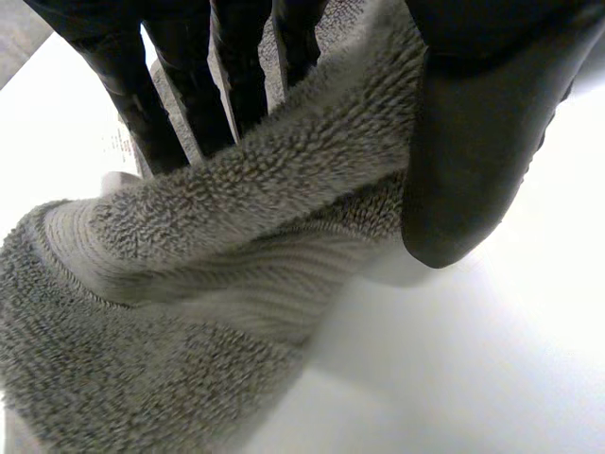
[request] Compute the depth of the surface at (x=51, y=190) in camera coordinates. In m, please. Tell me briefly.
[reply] Seen from the camera, the surface at (x=51, y=190) lies at a depth of 0.338 m.
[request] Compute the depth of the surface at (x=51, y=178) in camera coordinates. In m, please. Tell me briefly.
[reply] Seen from the camera, the surface at (x=51, y=178) lies at a depth of 0.346 m.
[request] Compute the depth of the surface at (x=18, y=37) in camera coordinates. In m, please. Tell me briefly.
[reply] Seen from the camera, the surface at (x=18, y=37) lies at a depth of 0.498 m.
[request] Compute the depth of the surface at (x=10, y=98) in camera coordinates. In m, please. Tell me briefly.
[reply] Seen from the camera, the surface at (x=10, y=98) lies at a depth of 0.468 m.
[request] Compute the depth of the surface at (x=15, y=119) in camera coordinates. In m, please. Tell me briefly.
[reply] Seen from the camera, the surface at (x=15, y=119) lies at a depth of 0.433 m.
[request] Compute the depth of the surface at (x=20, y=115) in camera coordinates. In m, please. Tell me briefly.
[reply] Seen from the camera, the surface at (x=20, y=115) lies at a depth of 0.432 m.
